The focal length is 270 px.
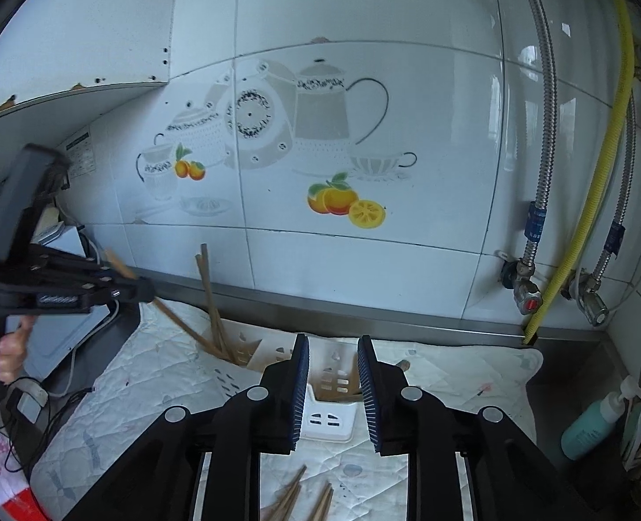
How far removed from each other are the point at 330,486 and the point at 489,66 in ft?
1.735

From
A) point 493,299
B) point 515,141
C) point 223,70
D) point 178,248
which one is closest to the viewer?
point 515,141

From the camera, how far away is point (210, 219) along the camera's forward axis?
0.401 m

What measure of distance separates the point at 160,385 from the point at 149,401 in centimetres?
3.7

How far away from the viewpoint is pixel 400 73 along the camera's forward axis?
0.240 meters

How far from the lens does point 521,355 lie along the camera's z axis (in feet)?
1.020

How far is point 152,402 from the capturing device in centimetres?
34.3

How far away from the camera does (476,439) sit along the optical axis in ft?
0.184

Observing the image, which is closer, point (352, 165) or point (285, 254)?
point (352, 165)

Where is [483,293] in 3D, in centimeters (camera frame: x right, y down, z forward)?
(22.9, 4.4, 33.1)

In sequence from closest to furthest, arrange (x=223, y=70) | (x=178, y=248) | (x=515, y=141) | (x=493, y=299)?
(x=515, y=141), (x=223, y=70), (x=493, y=299), (x=178, y=248)

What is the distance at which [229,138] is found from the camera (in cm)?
33.1

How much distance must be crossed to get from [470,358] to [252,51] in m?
0.523

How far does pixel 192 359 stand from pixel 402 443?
47.2 centimetres

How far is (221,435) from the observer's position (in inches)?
2.34

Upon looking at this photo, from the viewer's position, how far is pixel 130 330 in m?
0.511

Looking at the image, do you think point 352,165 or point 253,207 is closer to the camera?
point 352,165

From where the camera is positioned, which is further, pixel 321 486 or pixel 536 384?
pixel 536 384

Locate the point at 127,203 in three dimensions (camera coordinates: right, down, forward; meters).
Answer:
(-0.390, -0.121, 0.441)

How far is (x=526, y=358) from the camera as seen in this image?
30.9cm

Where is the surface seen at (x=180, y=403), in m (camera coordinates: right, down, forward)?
(-0.228, 0.225, 0.350)

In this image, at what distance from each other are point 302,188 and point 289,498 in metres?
0.391

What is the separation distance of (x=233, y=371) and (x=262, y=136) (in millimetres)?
286
